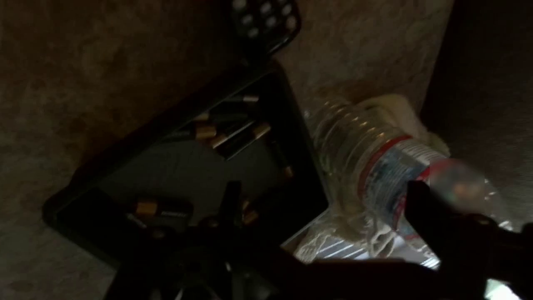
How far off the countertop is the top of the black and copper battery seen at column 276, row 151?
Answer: Roughly 1.6 centimeters.
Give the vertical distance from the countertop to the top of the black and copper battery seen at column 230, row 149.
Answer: Roughly 1.6 centimeters.
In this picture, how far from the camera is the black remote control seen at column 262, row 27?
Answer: Roughly 19.8 centimeters.
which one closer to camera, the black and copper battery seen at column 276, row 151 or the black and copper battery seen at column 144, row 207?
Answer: The black and copper battery seen at column 144, row 207.
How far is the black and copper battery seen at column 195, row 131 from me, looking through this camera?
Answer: Roughly 22.2 centimeters.
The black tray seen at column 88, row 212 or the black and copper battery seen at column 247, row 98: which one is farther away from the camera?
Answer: The black and copper battery.
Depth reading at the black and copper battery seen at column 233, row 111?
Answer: Roughly 23.5 centimeters.
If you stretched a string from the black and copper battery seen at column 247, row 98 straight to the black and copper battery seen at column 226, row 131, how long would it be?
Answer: Roughly 3.1 centimeters.
